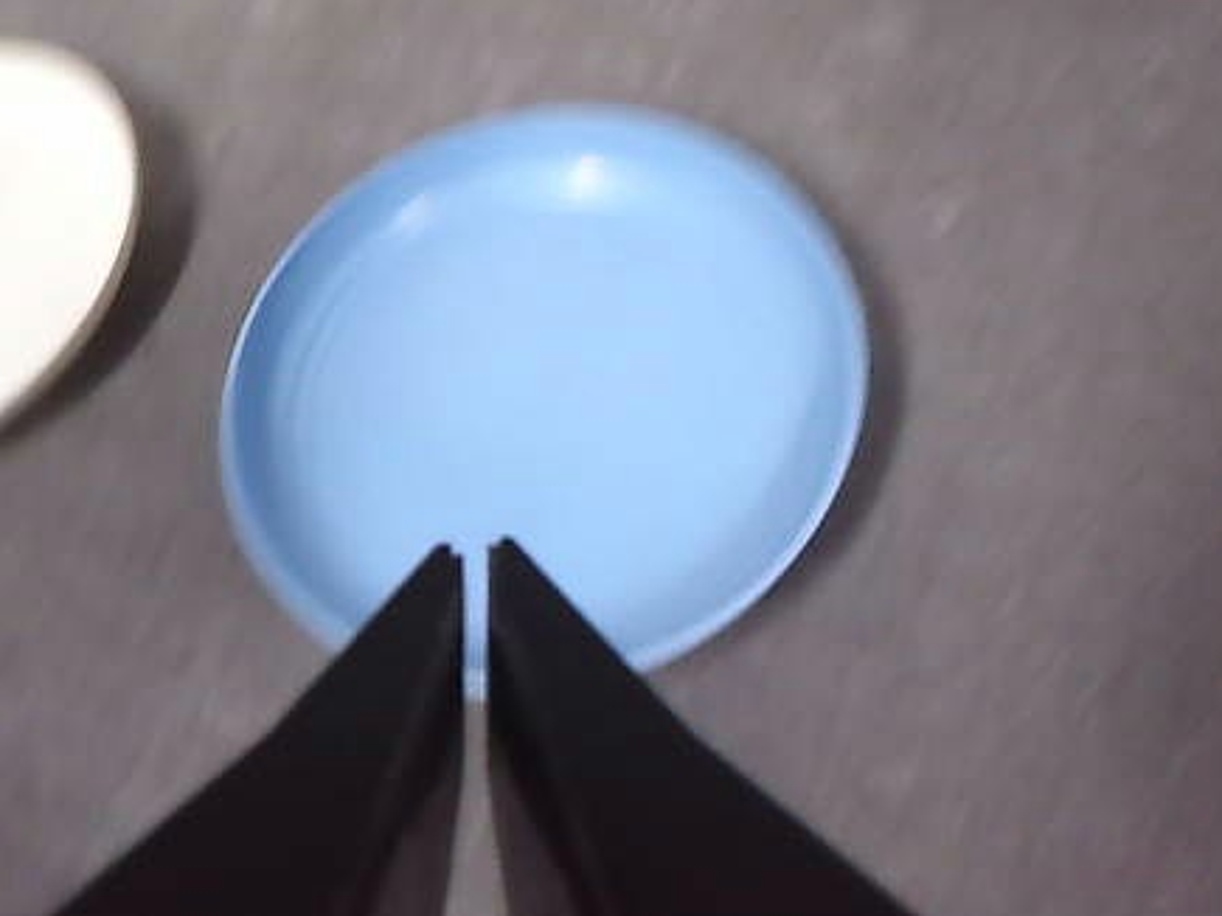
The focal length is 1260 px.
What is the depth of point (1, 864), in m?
0.376
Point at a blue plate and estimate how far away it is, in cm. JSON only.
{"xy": [568, 332], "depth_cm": 41.5}
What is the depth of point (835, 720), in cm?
33.7
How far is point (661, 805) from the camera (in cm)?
7.7
